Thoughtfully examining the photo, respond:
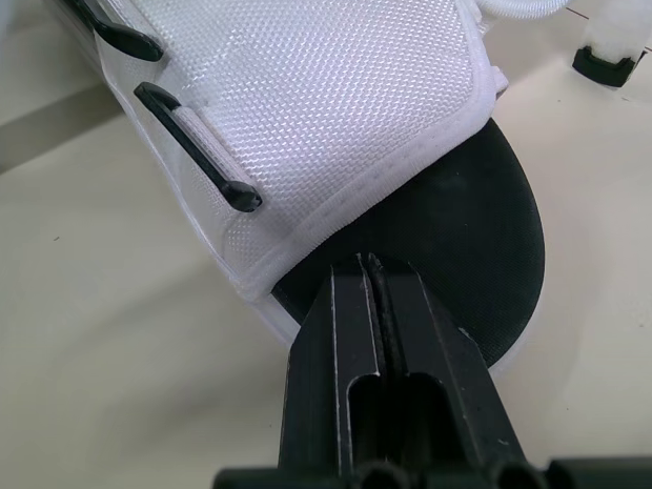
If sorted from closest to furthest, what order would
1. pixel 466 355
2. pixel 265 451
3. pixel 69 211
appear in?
1. pixel 466 355
2. pixel 265 451
3. pixel 69 211

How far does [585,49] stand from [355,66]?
0.423 feet

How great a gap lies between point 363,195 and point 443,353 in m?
0.039

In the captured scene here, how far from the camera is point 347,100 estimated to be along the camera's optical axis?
0.298ft

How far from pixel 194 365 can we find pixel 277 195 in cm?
4.4

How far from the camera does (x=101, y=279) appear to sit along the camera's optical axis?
10.6cm

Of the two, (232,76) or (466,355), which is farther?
(232,76)

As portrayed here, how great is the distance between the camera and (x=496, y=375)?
0.097 m

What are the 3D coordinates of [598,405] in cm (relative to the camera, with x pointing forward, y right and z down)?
(9.7, 6.5, 3.8)

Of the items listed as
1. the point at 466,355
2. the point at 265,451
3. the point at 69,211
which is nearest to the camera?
the point at 466,355

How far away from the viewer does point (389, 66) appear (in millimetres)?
94

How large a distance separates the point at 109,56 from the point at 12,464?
99 millimetres

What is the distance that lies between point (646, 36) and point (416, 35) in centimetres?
12.7

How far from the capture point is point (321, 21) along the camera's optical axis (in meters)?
0.096

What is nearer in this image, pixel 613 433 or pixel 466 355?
pixel 466 355

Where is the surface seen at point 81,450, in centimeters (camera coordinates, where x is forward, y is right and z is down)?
(8.6, -5.2, 4.4)

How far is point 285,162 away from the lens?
8.9cm

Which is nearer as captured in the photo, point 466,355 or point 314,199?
point 466,355

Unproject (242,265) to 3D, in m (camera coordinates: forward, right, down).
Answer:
(0.099, -0.020, 0.005)

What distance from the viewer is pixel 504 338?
0.100 meters

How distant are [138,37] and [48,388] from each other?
8.2 centimetres

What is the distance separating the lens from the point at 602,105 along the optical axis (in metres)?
0.154

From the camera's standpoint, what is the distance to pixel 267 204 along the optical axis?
3.55 inches
